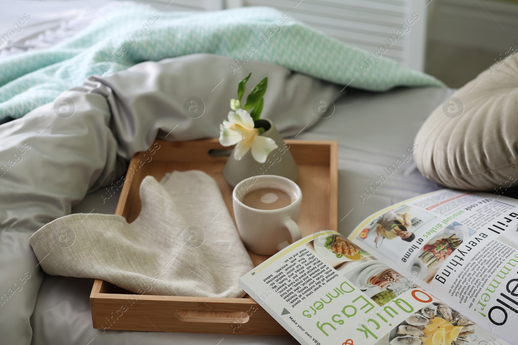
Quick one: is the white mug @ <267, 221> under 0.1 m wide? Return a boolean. true
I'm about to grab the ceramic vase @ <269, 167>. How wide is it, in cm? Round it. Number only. 11
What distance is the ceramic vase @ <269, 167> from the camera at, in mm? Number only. 886
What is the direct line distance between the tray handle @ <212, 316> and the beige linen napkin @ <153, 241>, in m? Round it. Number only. 0.15
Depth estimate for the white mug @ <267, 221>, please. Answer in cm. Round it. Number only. 76
